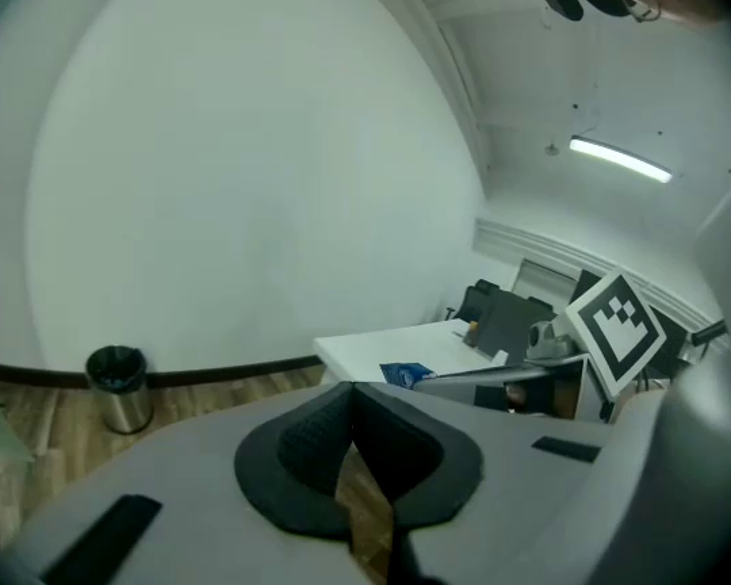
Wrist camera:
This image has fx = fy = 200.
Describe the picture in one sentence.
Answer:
A wide-angle view past a gripper with black fingertips shows a room with a large pale wall, a trash can on a wood-look floor, a white table with a blue item on it, and a black-and-white square marker on the right.
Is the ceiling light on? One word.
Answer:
Yes
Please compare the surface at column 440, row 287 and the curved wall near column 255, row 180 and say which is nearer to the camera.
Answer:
The curved wall near column 255, row 180
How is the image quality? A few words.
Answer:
Soft, with strong wide-angle distortion
